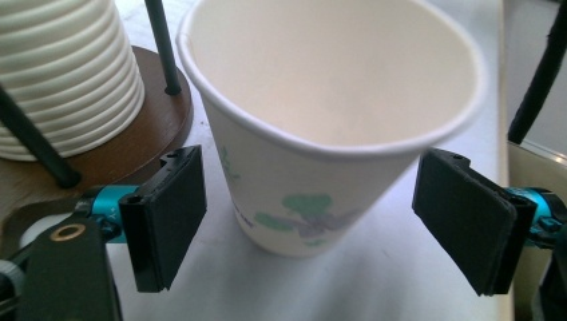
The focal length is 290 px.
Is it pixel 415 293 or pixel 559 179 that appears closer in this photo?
pixel 415 293

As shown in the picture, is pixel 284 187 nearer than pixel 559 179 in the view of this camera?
Yes

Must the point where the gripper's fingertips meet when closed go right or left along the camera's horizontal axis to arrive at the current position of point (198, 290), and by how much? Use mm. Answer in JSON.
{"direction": "left", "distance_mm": 41}

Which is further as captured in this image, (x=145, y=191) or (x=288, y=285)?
(x=288, y=285)

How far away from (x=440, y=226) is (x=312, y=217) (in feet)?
0.123

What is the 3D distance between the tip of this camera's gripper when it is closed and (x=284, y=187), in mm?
43

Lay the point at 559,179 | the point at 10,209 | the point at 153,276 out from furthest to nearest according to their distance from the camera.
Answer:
the point at 559,179, the point at 10,209, the point at 153,276

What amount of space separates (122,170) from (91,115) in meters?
0.025

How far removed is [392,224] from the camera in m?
0.132

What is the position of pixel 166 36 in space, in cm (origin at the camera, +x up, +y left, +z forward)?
(5.6, 5.3, 13.0)

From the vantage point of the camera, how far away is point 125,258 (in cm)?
9.6

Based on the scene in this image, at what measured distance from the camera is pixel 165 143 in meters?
0.136

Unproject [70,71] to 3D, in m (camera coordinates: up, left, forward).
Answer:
(0.032, 0.077, 0.104)

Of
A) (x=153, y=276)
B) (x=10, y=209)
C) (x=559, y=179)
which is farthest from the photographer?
(x=559, y=179)

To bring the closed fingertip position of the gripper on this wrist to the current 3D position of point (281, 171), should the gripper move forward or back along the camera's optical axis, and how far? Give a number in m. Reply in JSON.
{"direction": "back", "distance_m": 0.047}

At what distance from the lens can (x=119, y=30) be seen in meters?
0.121

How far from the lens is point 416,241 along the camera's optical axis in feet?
0.420

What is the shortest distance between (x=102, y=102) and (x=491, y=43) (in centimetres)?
29.5

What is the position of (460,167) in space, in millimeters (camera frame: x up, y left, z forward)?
(-2, -48, 79)

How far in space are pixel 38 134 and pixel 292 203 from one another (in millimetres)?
88

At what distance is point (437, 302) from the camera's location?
11.3cm

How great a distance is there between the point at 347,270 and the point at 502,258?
6.2 centimetres

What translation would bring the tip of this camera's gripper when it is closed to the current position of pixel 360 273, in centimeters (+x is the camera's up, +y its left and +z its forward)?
(-3.8, -2.1, 0.4)

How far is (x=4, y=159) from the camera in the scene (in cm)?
11.8

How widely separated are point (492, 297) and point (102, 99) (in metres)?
0.180

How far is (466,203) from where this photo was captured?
0.074m

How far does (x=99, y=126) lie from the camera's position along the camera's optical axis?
0.406ft
